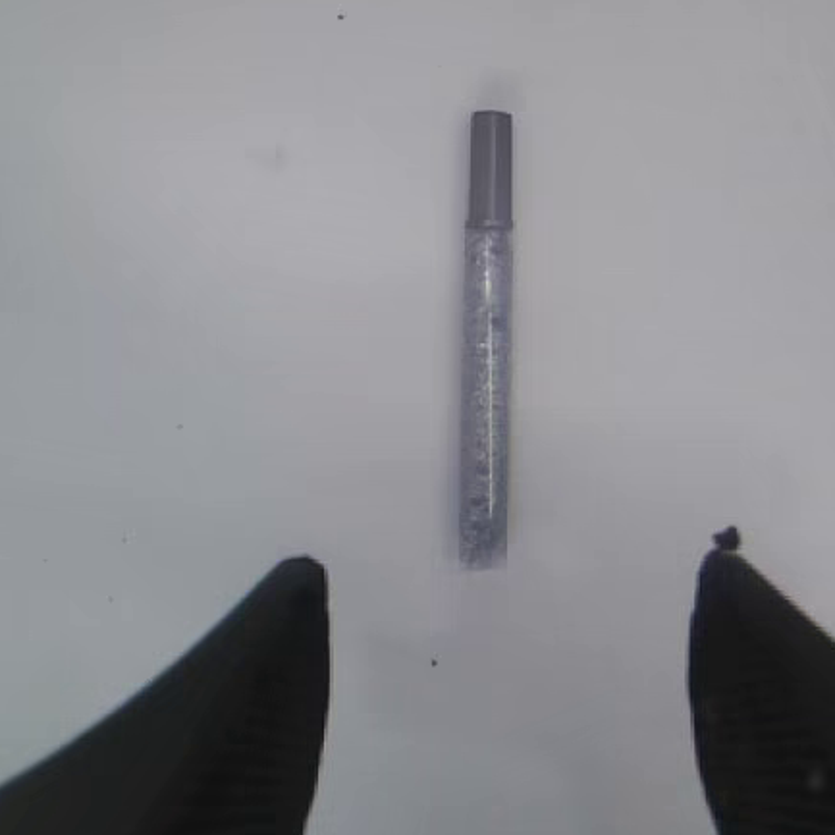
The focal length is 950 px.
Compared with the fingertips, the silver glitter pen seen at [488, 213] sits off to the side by 0.5 cm left.
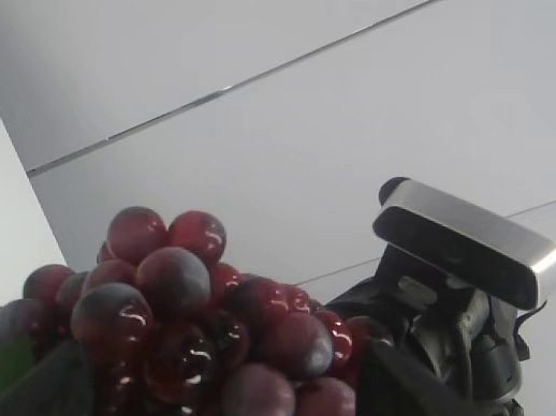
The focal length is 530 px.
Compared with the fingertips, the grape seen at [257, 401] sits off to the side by 0.8 cm right.
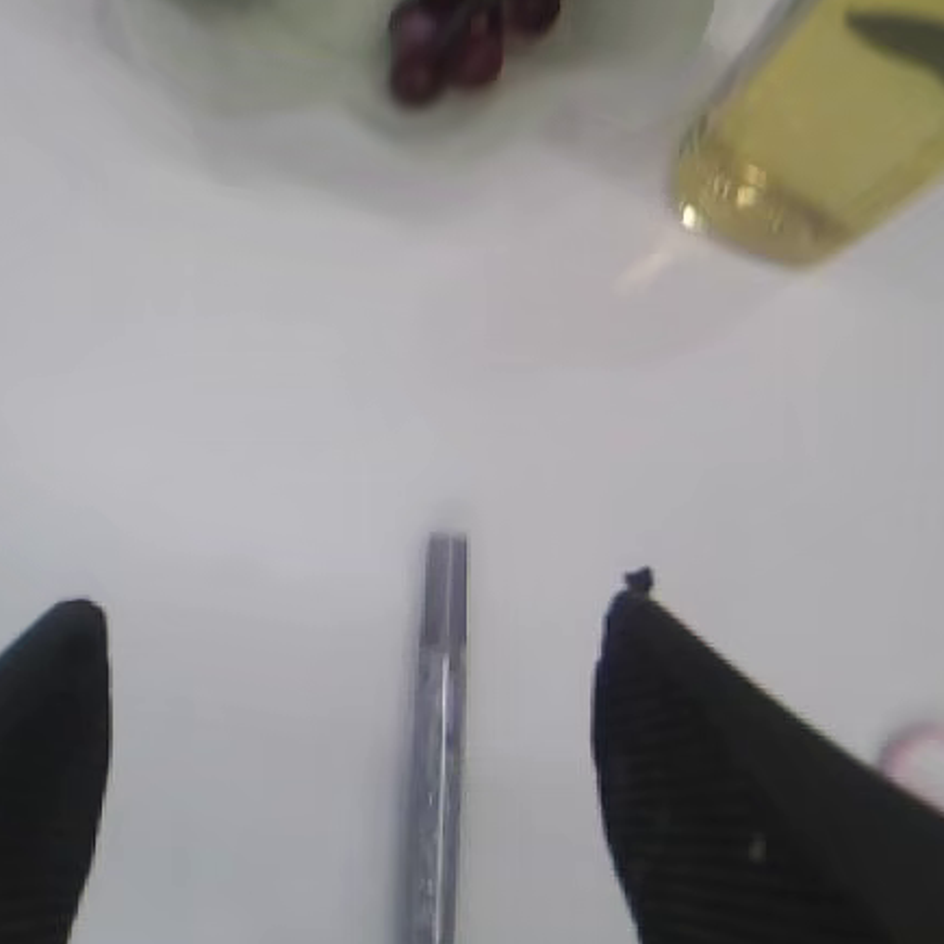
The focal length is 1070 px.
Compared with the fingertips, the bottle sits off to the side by 12.2 cm right.
